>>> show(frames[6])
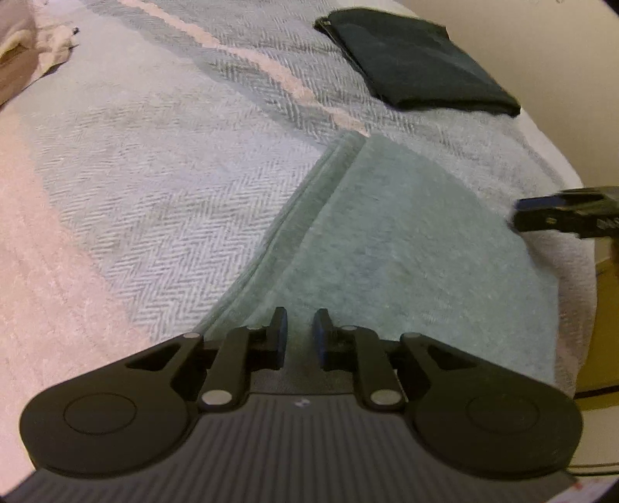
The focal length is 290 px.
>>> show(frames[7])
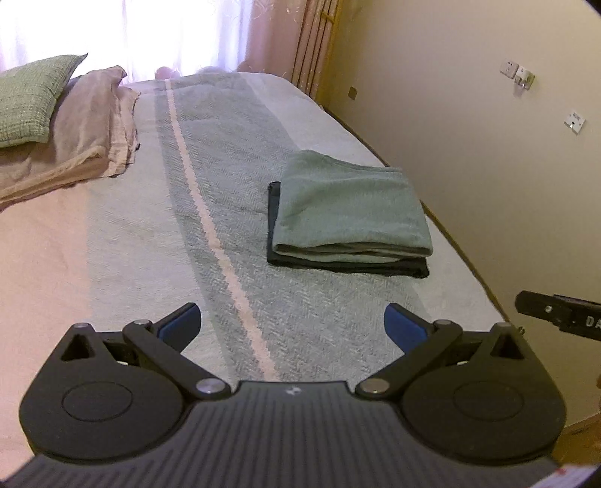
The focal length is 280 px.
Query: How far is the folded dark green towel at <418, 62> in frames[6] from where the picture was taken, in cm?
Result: Roughly 30.5 cm from the viewpoint.
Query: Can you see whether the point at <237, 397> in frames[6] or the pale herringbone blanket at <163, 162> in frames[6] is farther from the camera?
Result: The pale herringbone blanket at <163, 162> in frames[6] is farther.
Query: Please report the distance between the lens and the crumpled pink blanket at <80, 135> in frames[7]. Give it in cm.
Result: Depth: 48.6 cm.
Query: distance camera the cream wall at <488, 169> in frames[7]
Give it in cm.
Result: About 108.1 cm.
